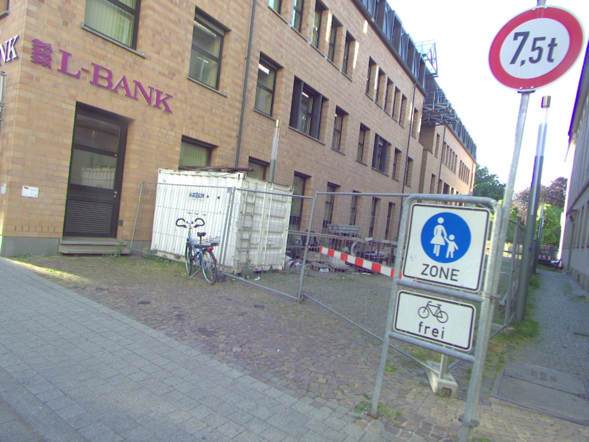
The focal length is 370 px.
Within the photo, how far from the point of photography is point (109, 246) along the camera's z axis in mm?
9671

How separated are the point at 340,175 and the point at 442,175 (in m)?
22.6

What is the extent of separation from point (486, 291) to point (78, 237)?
31.7 feet

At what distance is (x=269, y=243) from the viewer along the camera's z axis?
977 cm

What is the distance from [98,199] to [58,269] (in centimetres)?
277

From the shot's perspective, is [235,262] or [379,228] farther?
[379,228]

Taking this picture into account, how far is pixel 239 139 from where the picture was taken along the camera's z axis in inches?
510

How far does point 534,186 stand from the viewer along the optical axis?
24.8 ft

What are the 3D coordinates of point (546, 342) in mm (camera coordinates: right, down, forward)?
(4428, 2059, 6330)

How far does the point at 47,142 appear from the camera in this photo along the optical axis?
27.4 ft

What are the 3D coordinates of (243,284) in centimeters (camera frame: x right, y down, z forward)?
(-111, 131, 790)

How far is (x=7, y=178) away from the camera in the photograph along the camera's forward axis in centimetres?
793

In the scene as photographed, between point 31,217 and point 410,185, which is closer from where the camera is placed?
point 31,217

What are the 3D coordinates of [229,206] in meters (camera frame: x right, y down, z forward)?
(-1.43, -0.30, 8.14)

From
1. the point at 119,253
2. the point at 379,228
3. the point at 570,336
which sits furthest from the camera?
the point at 379,228

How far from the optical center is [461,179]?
46.1 m

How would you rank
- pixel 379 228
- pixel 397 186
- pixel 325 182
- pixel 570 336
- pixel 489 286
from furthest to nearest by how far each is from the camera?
pixel 397 186
pixel 379 228
pixel 325 182
pixel 570 336
pixel 489 286

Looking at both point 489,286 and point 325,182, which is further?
point 325,182

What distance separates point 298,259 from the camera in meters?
14.2

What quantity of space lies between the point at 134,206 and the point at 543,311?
37.1 feet

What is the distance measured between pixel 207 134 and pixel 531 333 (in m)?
10.1

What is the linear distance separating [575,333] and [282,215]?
7072 millimetres

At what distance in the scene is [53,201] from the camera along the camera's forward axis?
857 cm
